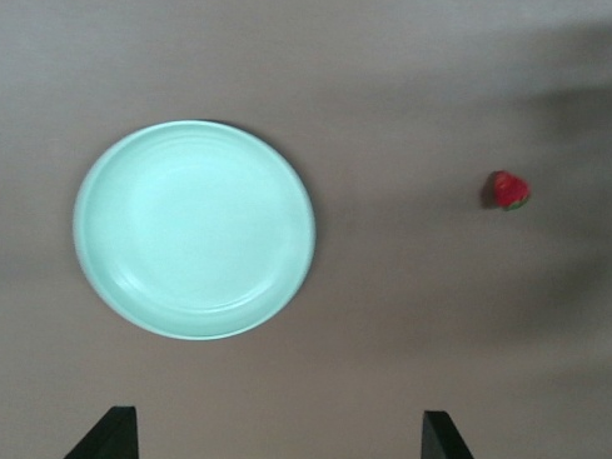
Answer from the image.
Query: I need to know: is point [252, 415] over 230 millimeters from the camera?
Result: Yes
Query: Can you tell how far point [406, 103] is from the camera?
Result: About 430 millimeters
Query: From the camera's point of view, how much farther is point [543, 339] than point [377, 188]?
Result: About 74 millimeters
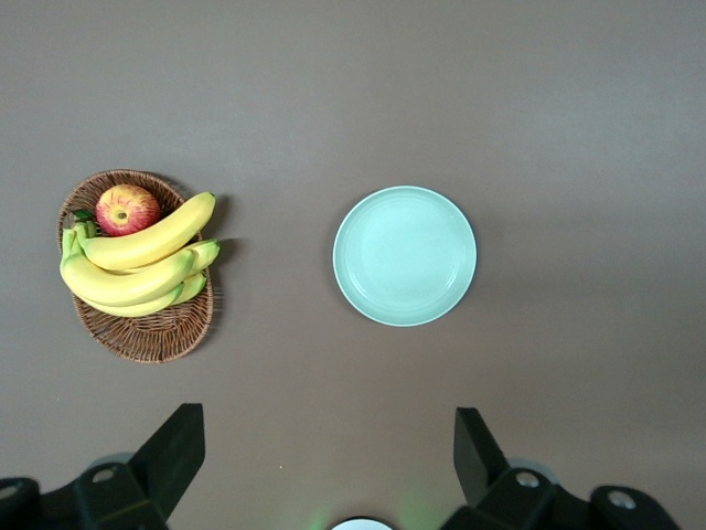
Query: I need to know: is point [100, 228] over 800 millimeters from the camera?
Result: No
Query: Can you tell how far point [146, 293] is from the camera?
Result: About 526 millimeters
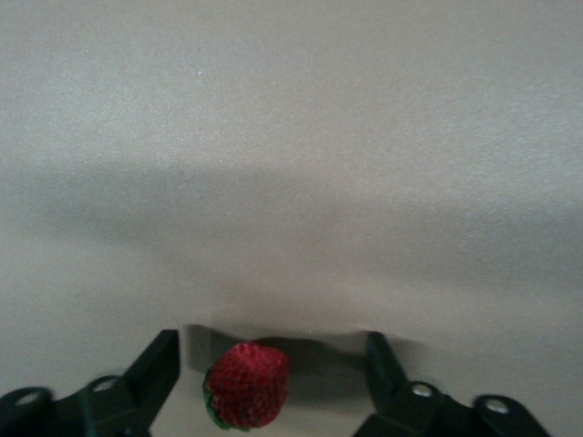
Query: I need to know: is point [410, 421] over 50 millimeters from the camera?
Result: Yes
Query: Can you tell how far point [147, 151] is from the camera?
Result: About 143 millimeters
